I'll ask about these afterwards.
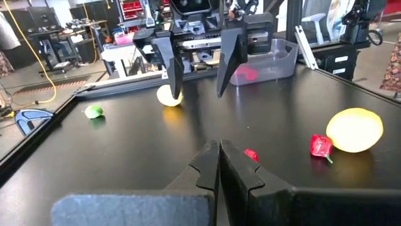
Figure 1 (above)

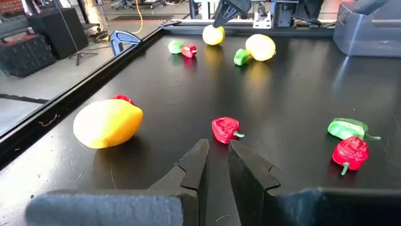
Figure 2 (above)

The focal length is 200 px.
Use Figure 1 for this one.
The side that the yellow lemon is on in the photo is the right.
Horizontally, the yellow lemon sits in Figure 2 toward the left.
